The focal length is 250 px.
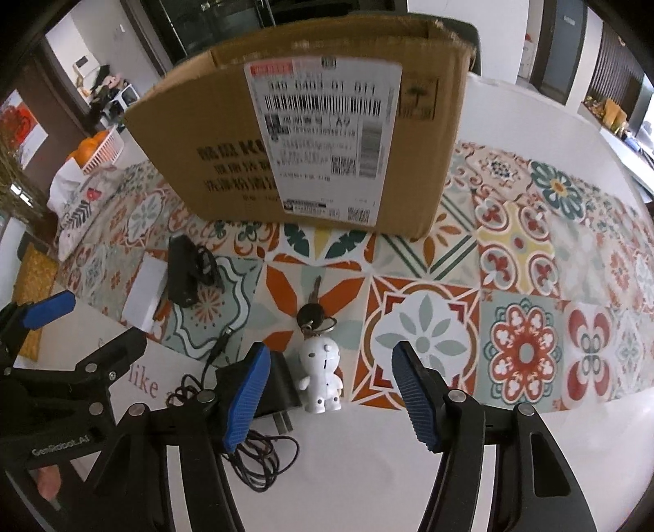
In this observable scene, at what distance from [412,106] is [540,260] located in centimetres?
18.8

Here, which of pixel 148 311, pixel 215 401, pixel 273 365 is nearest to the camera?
pixel 215 401

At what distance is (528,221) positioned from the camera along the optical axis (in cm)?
19.1

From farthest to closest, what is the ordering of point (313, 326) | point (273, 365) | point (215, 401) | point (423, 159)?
point (313, 326)
point (273, 365)
point (423, 159)
point (215, 401)

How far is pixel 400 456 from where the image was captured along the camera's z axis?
0.142m

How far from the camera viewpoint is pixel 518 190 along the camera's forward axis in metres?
0.206

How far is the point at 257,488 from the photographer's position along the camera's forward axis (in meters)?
0.132

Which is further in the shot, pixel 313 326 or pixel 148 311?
pixel 148 311

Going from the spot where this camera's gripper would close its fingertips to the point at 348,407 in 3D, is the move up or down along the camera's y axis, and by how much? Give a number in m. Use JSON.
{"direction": "down", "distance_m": 0.052}

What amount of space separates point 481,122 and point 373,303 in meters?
0.311

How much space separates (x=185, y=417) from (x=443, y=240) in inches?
8.32

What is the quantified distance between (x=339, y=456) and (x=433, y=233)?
19.2 centimetres

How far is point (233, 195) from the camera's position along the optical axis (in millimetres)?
192

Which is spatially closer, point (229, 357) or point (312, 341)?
point (312, 341)

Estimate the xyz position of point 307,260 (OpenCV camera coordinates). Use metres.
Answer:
(-0.020, -0.018, 0.211)

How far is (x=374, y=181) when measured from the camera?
148 millimetres

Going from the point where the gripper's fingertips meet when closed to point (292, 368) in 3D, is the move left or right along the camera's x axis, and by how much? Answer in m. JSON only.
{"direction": "left", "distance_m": 0.030}

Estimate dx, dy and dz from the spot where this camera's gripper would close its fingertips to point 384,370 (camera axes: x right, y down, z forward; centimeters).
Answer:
(3.7, 2.6, 3.9)

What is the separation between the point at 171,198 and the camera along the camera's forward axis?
28.5 centimetres

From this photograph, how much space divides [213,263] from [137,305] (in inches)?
4.08

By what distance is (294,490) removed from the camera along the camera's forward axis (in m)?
0.141

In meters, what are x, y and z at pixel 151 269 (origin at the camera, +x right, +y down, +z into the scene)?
(-0.191, -0.013, 0.219)

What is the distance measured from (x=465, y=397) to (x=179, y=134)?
215 mm

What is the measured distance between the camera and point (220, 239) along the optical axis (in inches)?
9.28

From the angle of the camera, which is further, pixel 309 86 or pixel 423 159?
pixel 423 159

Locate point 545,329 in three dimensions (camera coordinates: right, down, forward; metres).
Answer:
(0.181, 0.040, 0.153)

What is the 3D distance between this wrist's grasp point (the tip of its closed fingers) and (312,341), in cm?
3.3
